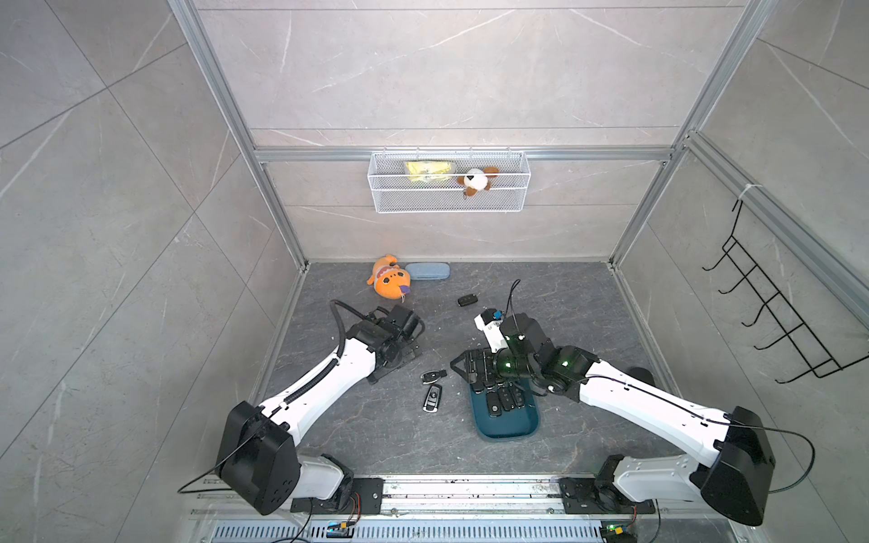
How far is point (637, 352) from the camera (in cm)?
99.1
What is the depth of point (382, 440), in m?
0.834
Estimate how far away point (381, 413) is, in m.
0.878
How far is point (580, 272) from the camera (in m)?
1.204
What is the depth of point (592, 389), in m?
0.512
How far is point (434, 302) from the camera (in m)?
1.123
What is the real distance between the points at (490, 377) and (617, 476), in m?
0.302
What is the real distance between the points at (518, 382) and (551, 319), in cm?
26.1
